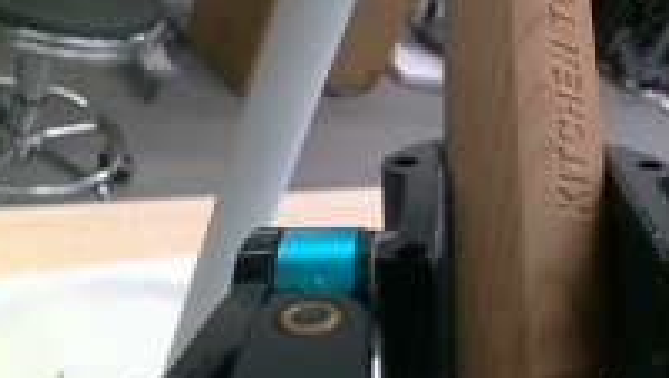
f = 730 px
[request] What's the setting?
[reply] It looks like an indoor workspace with a grey floor and a light-coloured table.
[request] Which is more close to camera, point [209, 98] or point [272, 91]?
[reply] point [272, 91]
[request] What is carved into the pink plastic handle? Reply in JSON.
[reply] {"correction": "The handle is brown and looks wooden, not pink plastic.", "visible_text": "KITCHEN T, then it is cut off"}
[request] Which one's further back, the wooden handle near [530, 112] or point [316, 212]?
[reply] point [316, 212]
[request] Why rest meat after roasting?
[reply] To help it keep its juices
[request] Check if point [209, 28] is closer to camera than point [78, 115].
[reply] no
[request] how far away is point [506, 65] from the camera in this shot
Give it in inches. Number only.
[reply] 4
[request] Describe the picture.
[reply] A close-up of a black gripper with a bright teal part holding a wooden handle, with a table, a wheeled stool and cardboard-coloured boxes behind it.
